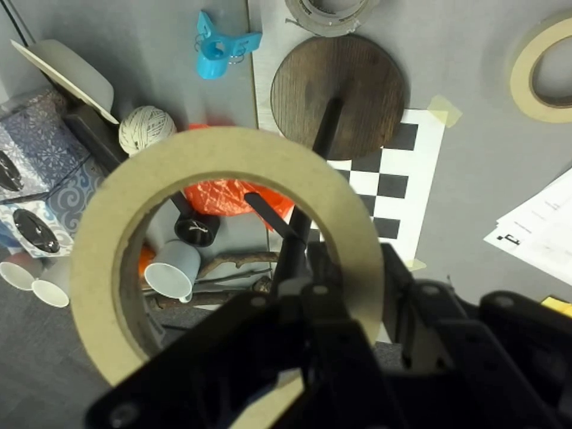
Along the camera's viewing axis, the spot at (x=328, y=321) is 10.5cm out.
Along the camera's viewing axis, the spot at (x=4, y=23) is 61.5cm out.
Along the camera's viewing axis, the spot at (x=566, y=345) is 10.4cm out.
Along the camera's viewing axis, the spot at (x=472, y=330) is 10.1cm out.
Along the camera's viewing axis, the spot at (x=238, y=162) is 14.2cm out.
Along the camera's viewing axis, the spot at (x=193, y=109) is 63.0cm out.
